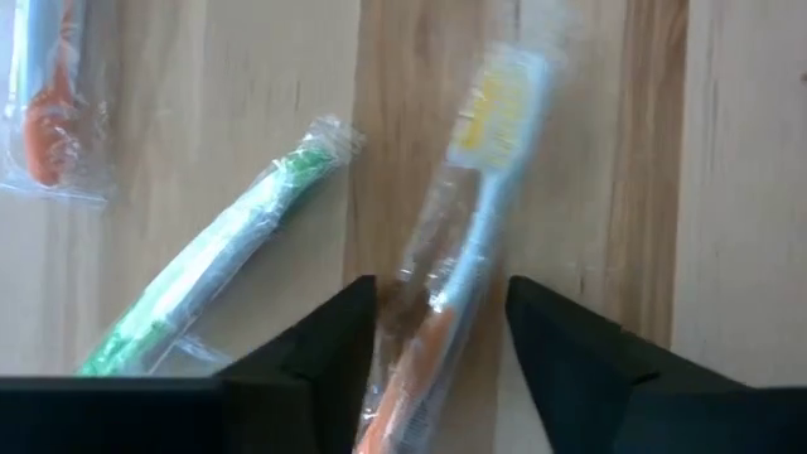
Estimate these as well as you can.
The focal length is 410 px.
<question>If you rotated the image a full 360 degrees, which side of the wrapped orange-handled toothbrush at pixel (465, 242) would the green toothbrush at pixel (216, 257) be on, left or right?</question>
<answer>Left.</answer>
<question>To line the green toothbrush at pixel (216, 257) up vertically with the wrapped orange-handled toothbrush at pixel (465, 242) in the picture, must the green toothbrush at pixel (216, 257) slide to the right?</question>
<answer>Yes.</answer>
